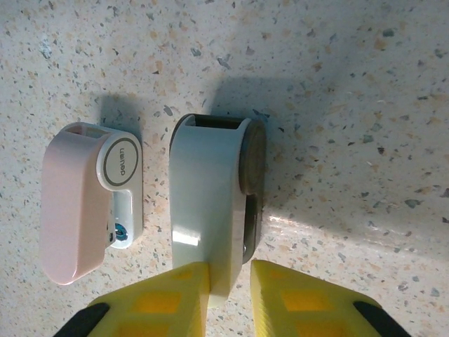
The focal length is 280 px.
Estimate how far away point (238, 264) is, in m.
0.097
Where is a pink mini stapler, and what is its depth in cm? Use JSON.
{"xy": [74, 210], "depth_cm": 10.5}
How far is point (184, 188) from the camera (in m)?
0.084
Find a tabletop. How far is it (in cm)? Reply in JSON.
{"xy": [351, 84], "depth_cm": 8.7}
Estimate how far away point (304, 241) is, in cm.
11.1
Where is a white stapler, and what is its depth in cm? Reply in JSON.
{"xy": [206, 203], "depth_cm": 8.4}
